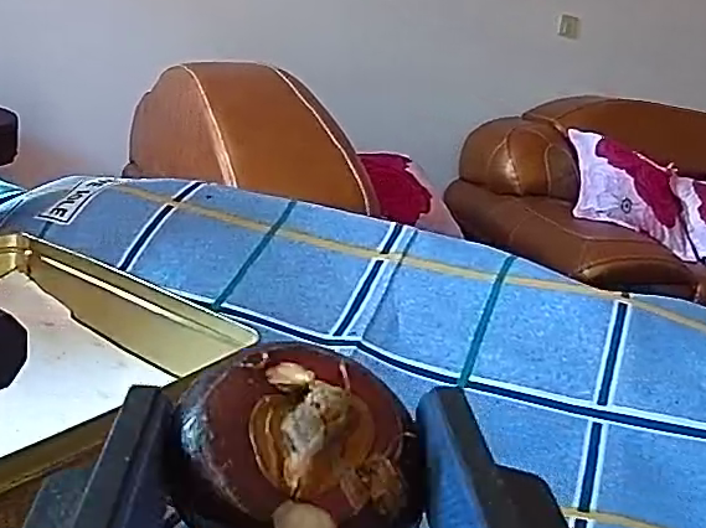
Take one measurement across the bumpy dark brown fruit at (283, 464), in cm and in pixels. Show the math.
Actual size ~ 3.6 cm
Edge pixels: (173, 464), (422, 464)
Size in pixels = 422 - 173 = 249 px
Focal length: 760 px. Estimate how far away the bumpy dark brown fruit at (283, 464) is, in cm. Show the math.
Depth = focal length * actual size / size in pixels = 760 * 3.6 / 249 = 11.0 cm
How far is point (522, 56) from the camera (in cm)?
280.3
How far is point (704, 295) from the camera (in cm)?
207.5
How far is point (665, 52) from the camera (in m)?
2.928
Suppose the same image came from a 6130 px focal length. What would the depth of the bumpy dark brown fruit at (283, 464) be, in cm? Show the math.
Depth = focal length * actual size / size in pixels = 6130 * 3.6 / 249 = 88.6 cm
